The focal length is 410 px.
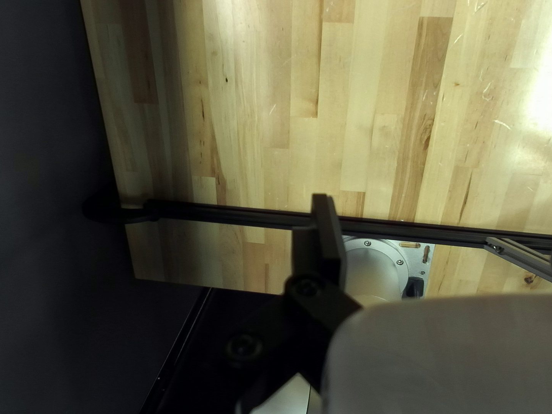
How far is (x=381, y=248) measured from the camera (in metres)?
0.563

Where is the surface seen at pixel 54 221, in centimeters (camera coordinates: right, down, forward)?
(-29.1, 2.0, 54.0)

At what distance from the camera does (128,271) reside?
724 mm

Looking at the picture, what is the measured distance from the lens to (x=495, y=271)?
574 mm

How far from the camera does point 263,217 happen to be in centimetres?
58.4

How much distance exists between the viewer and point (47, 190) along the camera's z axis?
0.525m

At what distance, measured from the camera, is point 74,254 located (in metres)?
0.581

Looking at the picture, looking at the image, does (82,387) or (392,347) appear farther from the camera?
(82,387)

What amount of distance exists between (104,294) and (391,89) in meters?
0.530

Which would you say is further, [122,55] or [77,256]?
[77,256]

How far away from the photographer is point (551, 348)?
6.7 centimetres

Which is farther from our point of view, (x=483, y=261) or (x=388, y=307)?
(x=483, y=261)

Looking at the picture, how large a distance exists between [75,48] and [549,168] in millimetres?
625

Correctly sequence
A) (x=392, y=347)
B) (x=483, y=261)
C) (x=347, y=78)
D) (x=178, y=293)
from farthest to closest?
(x=178, y=293) > (x=483, y=261) > (x=347, y=78) > (x=392, y=347)

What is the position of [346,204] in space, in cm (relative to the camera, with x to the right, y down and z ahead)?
(9.9, -0.4, 56.6)

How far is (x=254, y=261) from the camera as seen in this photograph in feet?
2.100

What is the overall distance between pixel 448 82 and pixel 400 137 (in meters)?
0.081

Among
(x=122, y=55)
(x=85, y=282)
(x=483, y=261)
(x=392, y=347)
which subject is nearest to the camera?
(x=392, y=347)

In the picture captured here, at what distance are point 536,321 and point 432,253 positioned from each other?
0.536 m

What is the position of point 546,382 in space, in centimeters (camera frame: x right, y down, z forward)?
(4.1, 2.7, 6.2)

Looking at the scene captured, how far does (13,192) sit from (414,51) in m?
0.487

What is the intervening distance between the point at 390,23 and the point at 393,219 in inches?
9.83

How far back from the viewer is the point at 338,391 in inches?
2.59
